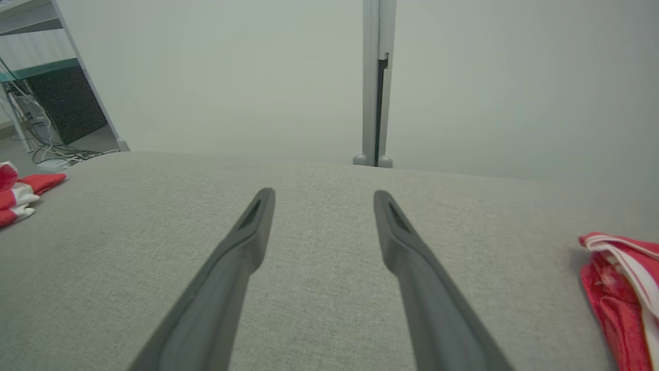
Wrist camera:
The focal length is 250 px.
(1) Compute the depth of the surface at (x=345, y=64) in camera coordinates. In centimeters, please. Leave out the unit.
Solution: 60.0
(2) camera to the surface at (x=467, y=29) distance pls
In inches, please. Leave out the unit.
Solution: 19.5
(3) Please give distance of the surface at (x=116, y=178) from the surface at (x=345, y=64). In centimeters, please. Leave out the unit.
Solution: 52.3
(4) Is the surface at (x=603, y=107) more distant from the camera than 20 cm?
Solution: Yes.
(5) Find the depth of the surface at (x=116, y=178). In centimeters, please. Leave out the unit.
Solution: 43.0
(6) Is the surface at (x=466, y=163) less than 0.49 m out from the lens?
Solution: No.
